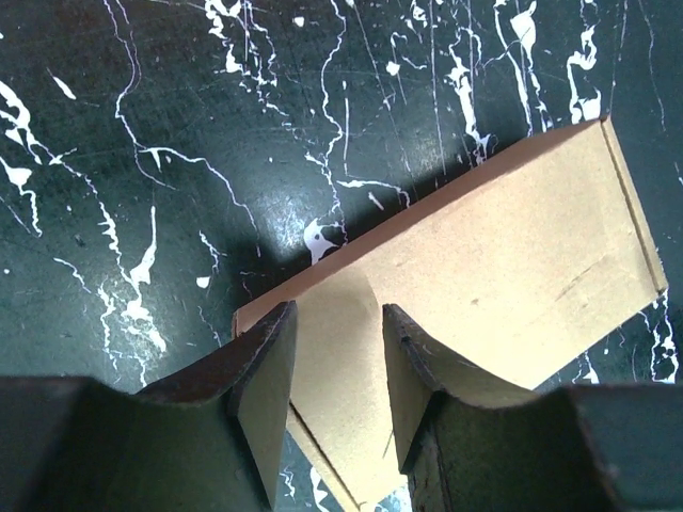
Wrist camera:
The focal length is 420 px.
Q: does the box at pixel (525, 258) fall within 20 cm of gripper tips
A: yes
